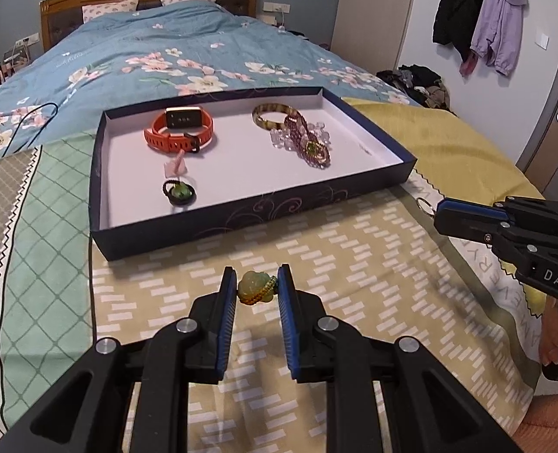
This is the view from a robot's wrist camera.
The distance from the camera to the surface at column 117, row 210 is 7 inches.
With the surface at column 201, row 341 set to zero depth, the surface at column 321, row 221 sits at 5 inches.
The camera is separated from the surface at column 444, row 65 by 50 inches.
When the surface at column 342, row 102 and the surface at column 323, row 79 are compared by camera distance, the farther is the surface at column 323, row 79.
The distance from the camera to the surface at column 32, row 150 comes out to 8 inches.
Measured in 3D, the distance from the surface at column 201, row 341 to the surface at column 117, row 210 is 6 inches.
